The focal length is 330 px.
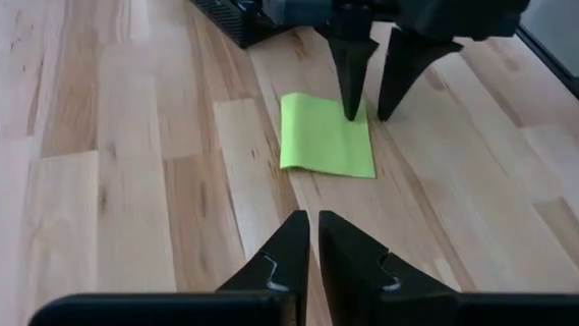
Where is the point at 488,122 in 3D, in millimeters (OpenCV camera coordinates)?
(184, -37, 302)

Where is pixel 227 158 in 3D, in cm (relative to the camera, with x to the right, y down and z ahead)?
(-4.7, -0.3, 24.8)

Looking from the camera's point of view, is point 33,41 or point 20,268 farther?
point 33,41

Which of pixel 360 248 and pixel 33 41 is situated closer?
pixel 360 248

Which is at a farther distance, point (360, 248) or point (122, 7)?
point (122, 7)

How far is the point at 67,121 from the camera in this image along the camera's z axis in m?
0.25

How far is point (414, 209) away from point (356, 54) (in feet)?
0.40

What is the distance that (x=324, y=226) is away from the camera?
9.3 centimetres

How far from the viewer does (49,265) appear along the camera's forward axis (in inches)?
7.59

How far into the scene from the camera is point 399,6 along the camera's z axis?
8.62 inches

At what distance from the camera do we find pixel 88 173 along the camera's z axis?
0.23 meters

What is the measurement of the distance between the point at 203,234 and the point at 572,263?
26.2 cm

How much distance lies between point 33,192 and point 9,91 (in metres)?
0.10

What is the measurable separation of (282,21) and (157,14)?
0.18 meters

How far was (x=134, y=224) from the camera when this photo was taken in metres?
0.21

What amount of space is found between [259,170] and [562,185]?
251mm

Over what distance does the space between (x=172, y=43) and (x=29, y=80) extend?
0.12 meters

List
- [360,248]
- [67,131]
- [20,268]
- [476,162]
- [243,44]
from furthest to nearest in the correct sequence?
[243,44] → [476,162] → [67,131] → [20,268] → [360,248]

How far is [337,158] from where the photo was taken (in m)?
0.26

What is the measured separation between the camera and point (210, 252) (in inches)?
8.21

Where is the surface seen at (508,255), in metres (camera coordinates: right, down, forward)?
(0.156, 0.066, 0.231)

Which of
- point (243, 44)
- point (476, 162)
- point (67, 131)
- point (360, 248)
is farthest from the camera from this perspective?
point (243, 44)

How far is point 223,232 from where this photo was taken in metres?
0.22
